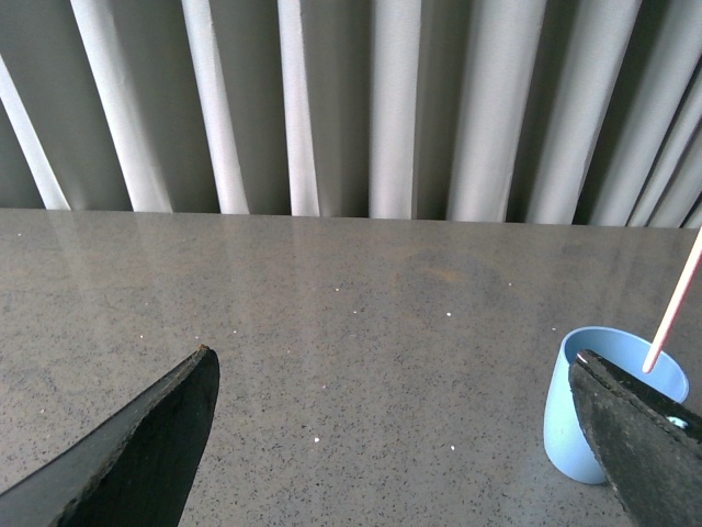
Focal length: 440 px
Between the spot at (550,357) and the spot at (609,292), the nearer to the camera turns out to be the spot at (550,357).
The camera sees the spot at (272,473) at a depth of 0.339m.
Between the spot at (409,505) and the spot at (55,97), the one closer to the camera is the spot at (409,505).
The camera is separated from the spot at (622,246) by 0.650m.
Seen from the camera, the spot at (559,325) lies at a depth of 0.493m.
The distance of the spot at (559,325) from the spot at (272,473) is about 0.349m.
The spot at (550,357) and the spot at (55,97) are 0.758m apart.
